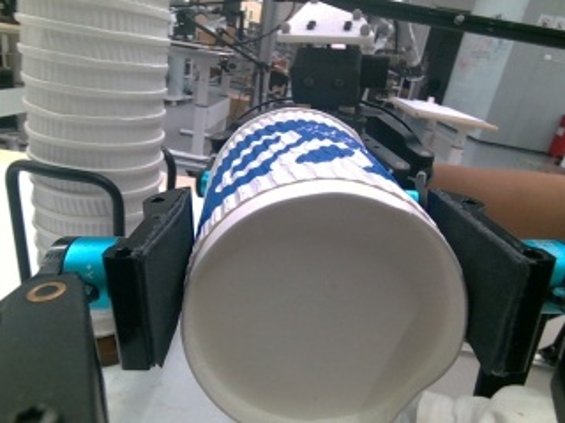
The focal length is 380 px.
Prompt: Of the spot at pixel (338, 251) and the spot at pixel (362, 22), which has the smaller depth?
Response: spot at pixel (338, 251)

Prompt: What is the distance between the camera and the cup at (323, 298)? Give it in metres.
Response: 0.078

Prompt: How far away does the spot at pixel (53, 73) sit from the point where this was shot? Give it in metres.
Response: 0.189

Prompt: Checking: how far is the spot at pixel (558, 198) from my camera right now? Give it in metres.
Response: 0.339

